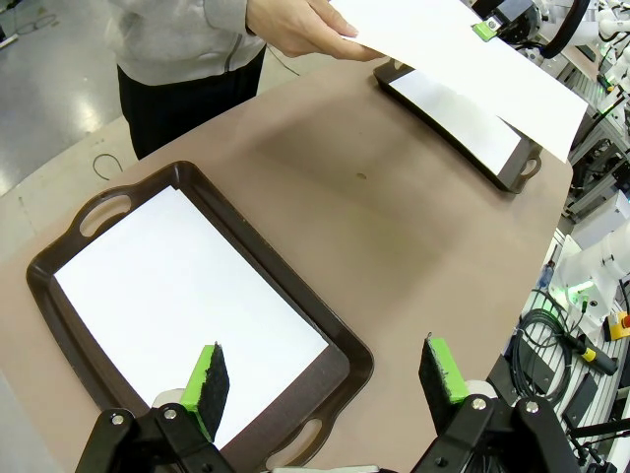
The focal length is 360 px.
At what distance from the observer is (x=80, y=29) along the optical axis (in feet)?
6.24

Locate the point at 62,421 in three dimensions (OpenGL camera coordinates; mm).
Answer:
(-302, -219, -311)

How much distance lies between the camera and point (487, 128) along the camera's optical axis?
2.370 ft

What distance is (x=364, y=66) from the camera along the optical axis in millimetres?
724

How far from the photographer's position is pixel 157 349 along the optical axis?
0.38 metres

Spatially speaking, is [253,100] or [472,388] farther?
[253,100]

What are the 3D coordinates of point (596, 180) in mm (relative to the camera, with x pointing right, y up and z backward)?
(1919, 398, -1848)

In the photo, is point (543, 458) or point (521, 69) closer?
point (543, 458)

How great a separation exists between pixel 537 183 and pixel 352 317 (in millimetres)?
561

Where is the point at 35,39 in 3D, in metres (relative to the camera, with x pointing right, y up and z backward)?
(-2.113, 1.519, -1.780)

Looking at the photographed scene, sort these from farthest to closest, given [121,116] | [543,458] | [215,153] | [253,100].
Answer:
[121,116] → [253,100] → [215,153] → [543,458]

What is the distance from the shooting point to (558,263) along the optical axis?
0.77 metres

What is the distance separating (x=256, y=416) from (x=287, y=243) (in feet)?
0.76

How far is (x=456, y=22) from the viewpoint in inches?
13.32

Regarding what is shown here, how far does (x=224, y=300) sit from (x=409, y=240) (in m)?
0.29

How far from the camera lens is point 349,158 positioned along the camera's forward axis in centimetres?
58.2

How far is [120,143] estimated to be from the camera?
150.6 centimetres

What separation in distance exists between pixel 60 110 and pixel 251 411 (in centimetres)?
199.3

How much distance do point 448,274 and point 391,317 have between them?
126mm

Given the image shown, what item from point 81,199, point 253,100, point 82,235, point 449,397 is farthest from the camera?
point 81,199

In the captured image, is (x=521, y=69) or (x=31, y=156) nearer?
(x=521, y=69)

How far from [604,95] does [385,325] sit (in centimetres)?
243.6

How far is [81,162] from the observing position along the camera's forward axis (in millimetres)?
1412
